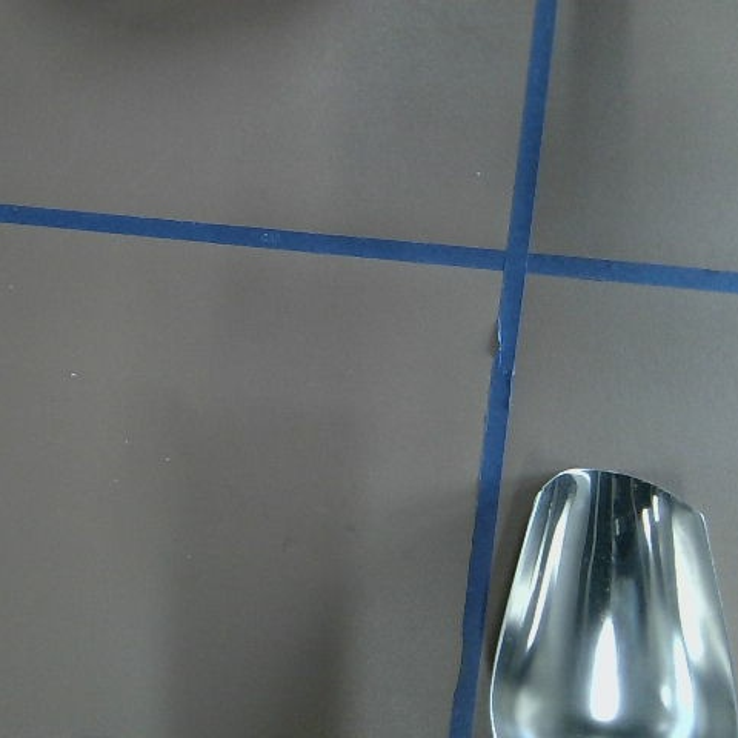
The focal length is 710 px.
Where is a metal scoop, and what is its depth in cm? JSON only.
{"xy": [608, 617], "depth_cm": 31.1}
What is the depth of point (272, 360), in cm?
35.6
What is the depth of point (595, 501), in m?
0.321
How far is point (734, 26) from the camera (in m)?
0.335
